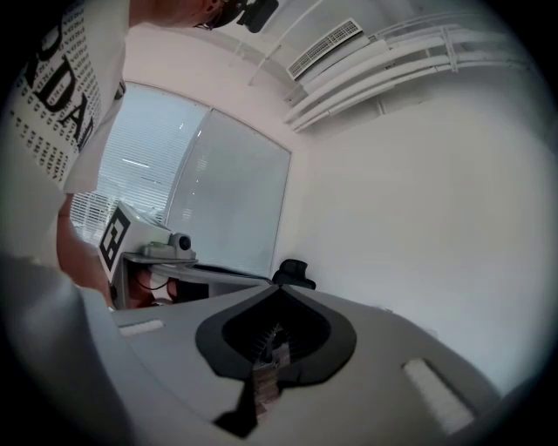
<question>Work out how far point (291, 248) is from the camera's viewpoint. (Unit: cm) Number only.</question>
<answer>159</answer>
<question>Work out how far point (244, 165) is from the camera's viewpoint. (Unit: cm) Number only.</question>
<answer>123</answer>
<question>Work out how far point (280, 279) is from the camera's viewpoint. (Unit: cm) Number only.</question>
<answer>133</answer>
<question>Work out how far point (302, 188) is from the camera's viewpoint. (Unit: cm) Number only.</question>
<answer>169</answer>
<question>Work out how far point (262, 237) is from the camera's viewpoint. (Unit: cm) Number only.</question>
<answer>136</answer>
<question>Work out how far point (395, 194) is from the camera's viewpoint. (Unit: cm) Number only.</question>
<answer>84</answer>
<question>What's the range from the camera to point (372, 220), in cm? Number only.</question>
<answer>97</answer>
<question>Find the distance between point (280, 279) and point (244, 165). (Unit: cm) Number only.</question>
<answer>123</answer>
